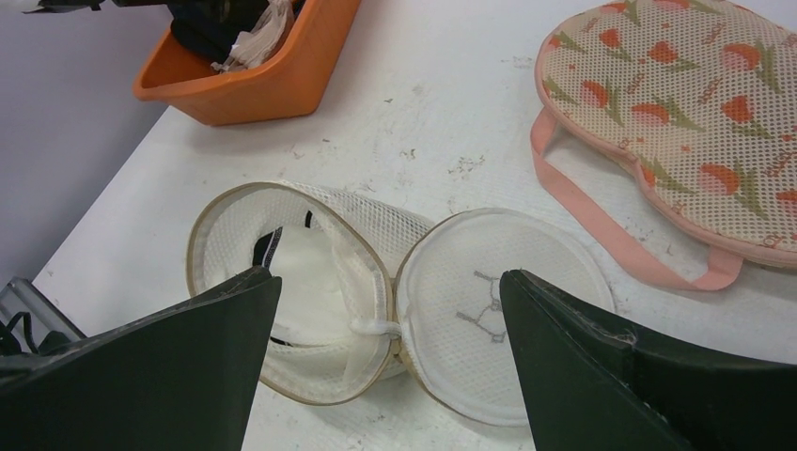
**If this photo were rotated 180 degrees, which side would the pink strap located at <632, 256> be on, right or left?**
left

**Which direction, left or right, do you sweep the pink strap located at <632, 256> to get it farther from the gripper, as the camera sees it?**
right

**In standard image coordinates, is the x value of the laundry bag located at <665, 74> greater than half the image width?**
yes

